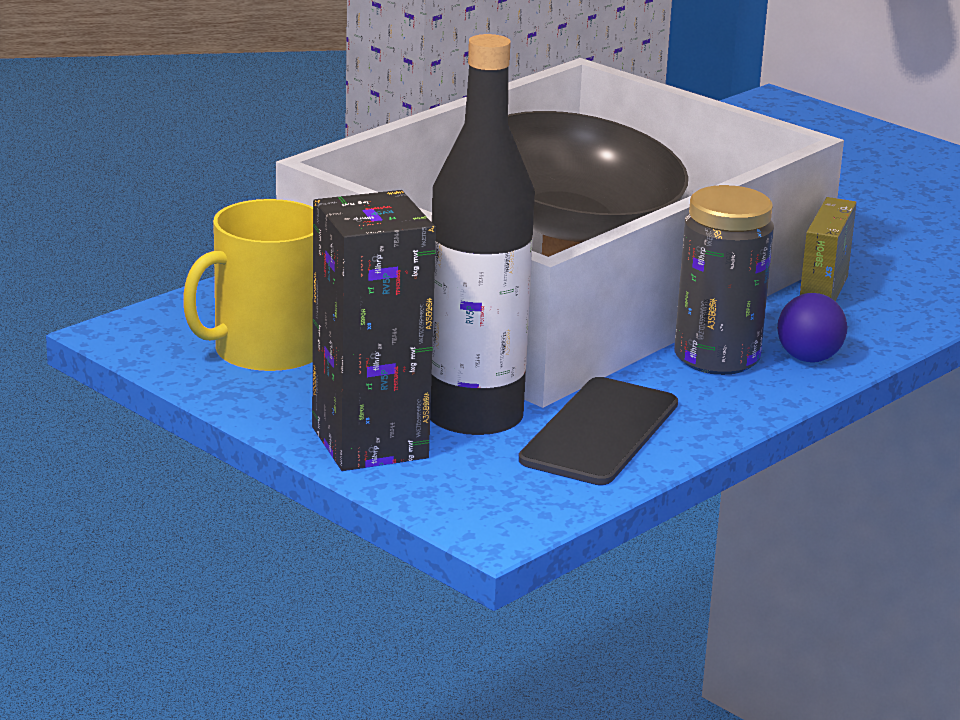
Distance of the phone at (x=598, y=431) relative to the box at (x=828, y=248) (centimeters)? Digits only. -> 32
Calculate the distance from the bottle at (x=482, y=259) to the point at (x=339, y=437). Measure in centimeters. Digits only. -> 17
Tell me the distance from the viewpoint to the phone at (x=598, y=431). Measure in centimeters. Digits only. -> 174
does the bottle at (x=482, y=259) sit further than 200 cm away from the lens
Reply YES or NO. -> NO
Along the optical axis, what's the offset from the point at (x=339, y=437) to the point at (x=117, y=72) (centimeters)? Digits only. -> 322
